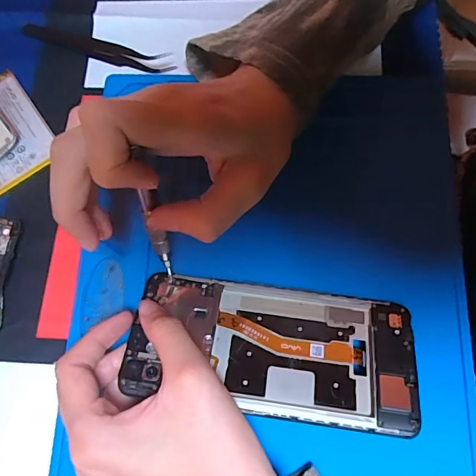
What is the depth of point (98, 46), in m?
0.294
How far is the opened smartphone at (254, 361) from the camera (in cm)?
23.1
